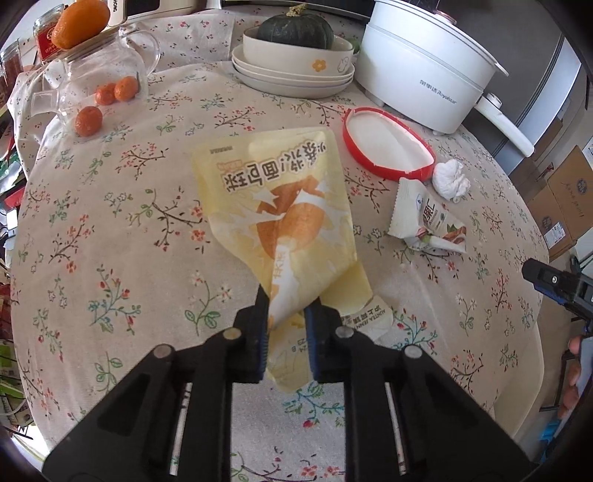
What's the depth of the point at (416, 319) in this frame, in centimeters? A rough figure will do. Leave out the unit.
14

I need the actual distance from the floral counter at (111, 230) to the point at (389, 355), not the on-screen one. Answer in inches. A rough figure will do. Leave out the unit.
8

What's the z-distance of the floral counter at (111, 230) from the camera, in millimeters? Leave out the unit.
140

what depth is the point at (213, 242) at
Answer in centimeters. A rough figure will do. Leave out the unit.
15

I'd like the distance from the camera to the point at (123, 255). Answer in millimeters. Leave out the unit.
133

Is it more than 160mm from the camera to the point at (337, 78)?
yes

